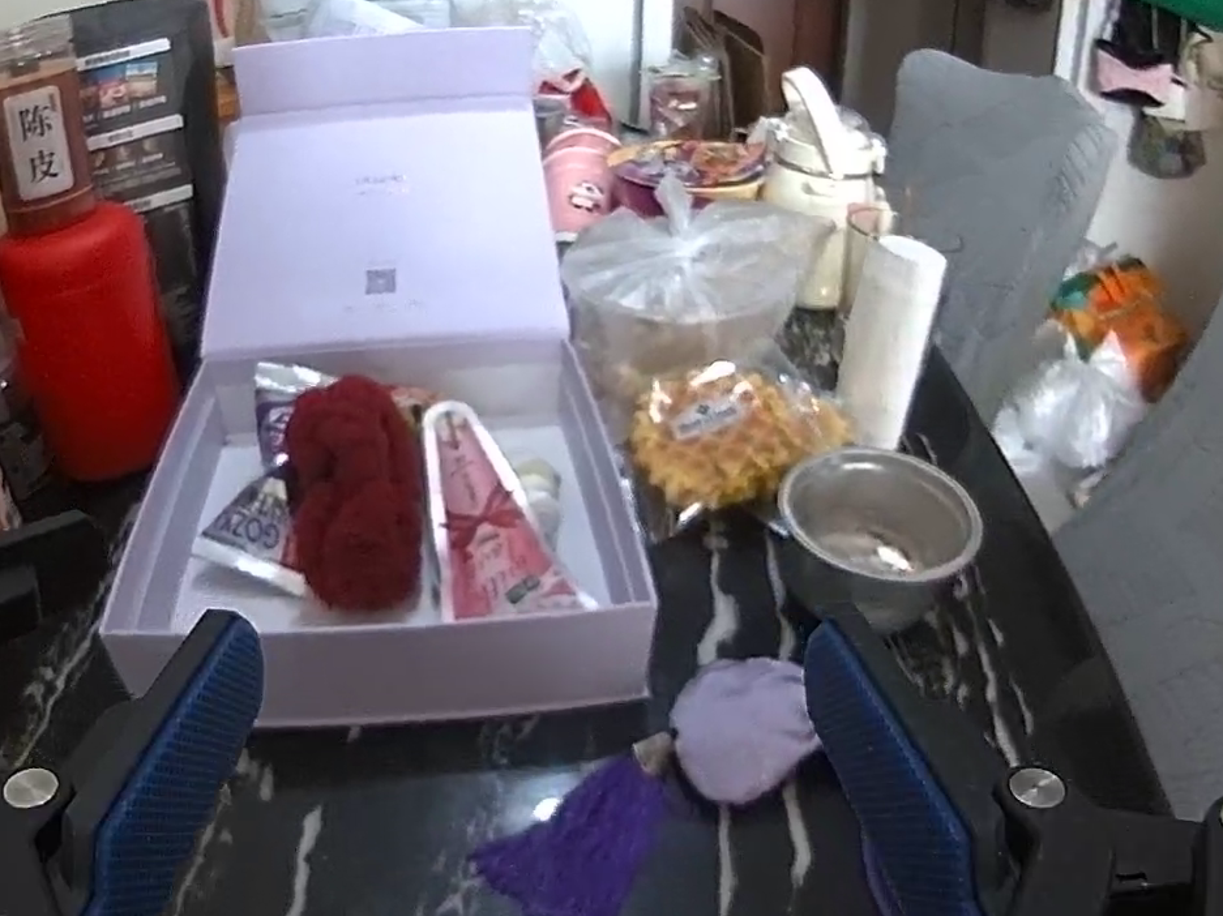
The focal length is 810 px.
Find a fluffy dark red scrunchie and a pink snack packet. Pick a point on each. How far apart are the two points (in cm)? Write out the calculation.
Fluffy dark red scrunchie: at (353, 504), depth ≈ 33.4 cm
Pink snack packet: at (487, 525), depth ≈ 36.3 cm
Gap across the image ≈ 5.7 cm
Depth gap = 36.3 − 33.4 = 2.9 cm
Distance = √(gap across the image² + depth gap²) = √(5.7² + 2.9²) = 6.4 cm
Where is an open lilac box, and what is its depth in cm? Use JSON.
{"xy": [133, 589], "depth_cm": 31.1}
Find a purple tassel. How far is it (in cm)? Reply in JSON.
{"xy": [572, 856], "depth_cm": 25.2}
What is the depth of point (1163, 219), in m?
1.633
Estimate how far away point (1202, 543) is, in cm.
44.4
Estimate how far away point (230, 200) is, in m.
0.514
